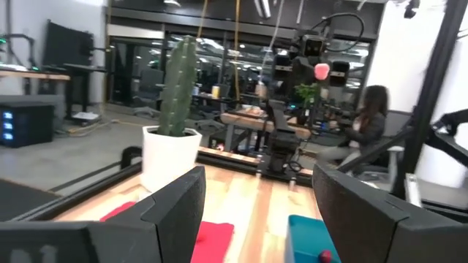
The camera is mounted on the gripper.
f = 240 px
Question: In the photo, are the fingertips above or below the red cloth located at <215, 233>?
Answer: above

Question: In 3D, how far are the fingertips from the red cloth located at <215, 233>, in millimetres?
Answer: 368mm

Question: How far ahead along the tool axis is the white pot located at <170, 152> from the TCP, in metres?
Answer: 0.386m

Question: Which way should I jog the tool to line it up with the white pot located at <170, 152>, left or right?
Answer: left

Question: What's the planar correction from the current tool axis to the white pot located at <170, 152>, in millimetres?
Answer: left 160mm, down 164mm

